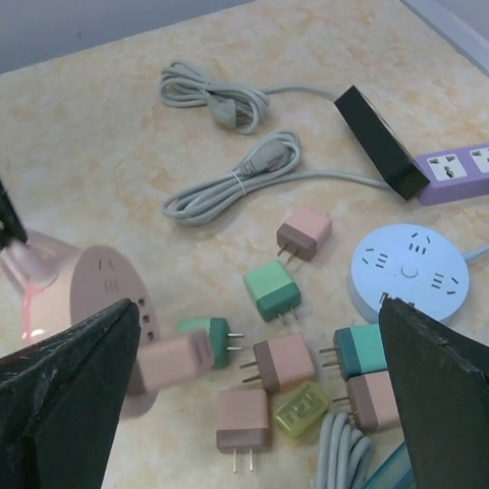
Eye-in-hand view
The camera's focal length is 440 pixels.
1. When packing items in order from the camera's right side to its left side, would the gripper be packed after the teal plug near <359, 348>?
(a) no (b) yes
(b) yes
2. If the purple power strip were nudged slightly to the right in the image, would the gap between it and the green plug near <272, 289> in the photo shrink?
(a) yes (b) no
(b) no
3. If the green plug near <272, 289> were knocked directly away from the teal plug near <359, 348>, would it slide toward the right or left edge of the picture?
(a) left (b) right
(a) left
